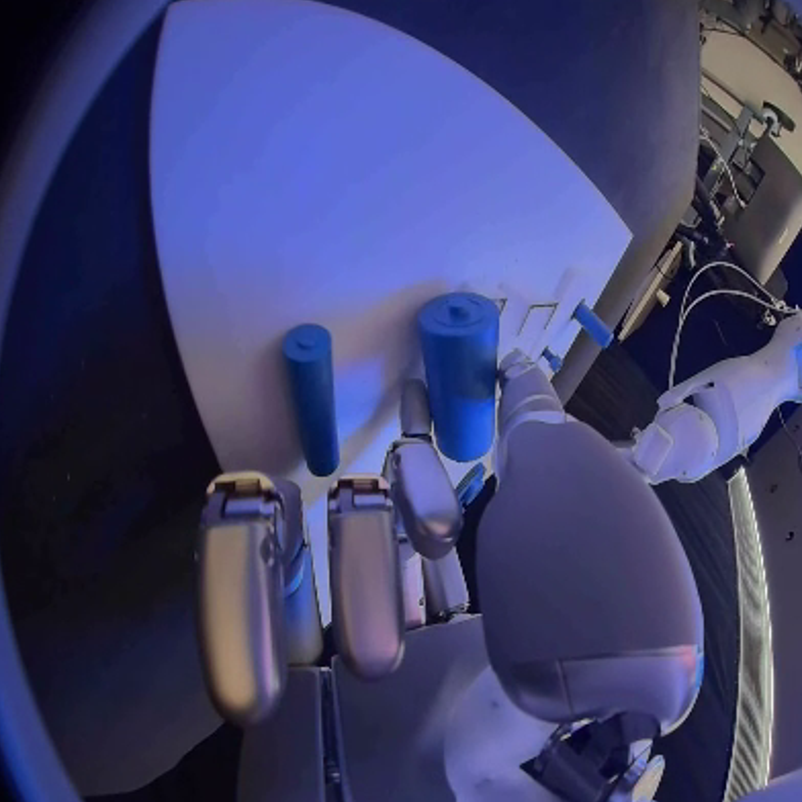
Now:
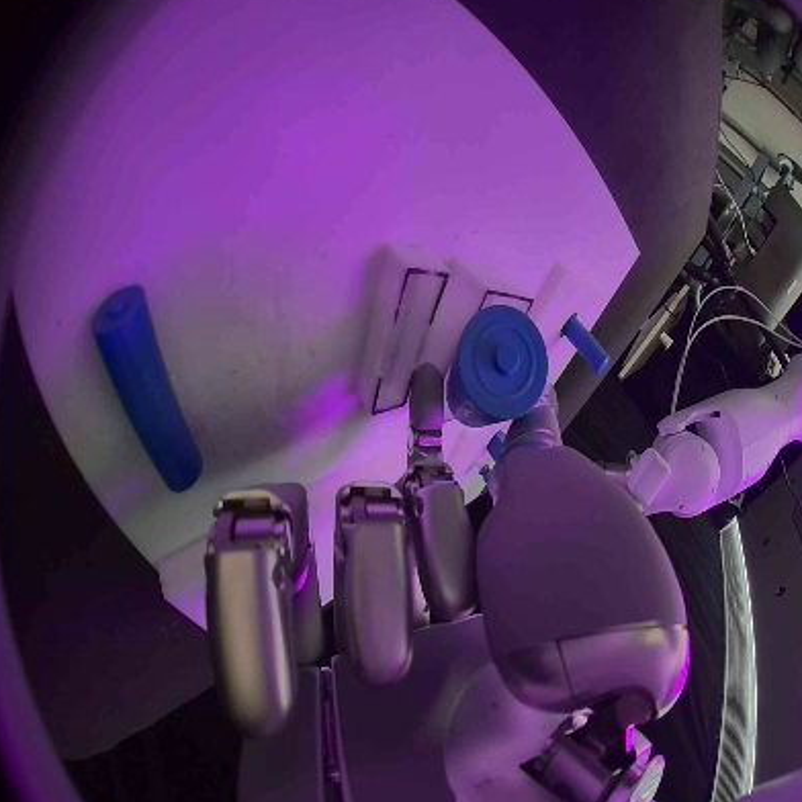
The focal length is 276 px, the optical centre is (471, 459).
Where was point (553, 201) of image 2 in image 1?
[564, 226]
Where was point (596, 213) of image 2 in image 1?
[597, 221]
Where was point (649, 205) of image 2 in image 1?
[640, 195]
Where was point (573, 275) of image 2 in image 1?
[579, 274]
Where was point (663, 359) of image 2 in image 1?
[661, 316]
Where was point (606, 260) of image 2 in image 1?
[605, 253]
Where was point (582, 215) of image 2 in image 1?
[585, 228]
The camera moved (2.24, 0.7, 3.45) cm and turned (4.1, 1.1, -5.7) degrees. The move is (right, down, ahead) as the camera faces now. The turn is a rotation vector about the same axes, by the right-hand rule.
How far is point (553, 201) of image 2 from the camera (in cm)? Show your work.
Same point in image 1: (564, 226)
Lens distortion: too large to triangulate
Depth ≈ 10.9 cm
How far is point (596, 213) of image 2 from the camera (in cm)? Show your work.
Same point in image 1: (597, 221)
Lens distortion: too large to triangulate
Depth ≈ 13.7 cm
